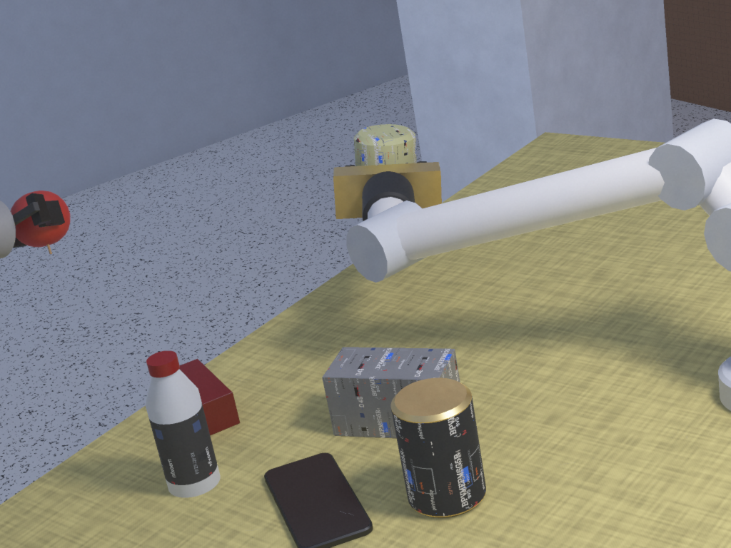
The nearer to the camera, of the point at (x=672, y=267) and the phone near (x=318, y=502), is the phone near (x=318, y=502).
The nearer to the camera, of the box near (x=376, y=384) and the point at (x=86, y=53), is the box near (x=376, y=384).
Comparing the point at (x=230, y=397) with the can near (x=439, y=447), the nearer to the camera is the can near (x=439, y=447).
Of the point at (x=96, y=225) and the point at (x=373, y=399), the one farther from the camera is the point at (x=96, y=225).
The depth at the bottle near (x=180, y=428) is one hundred twenty-nine centimetres.
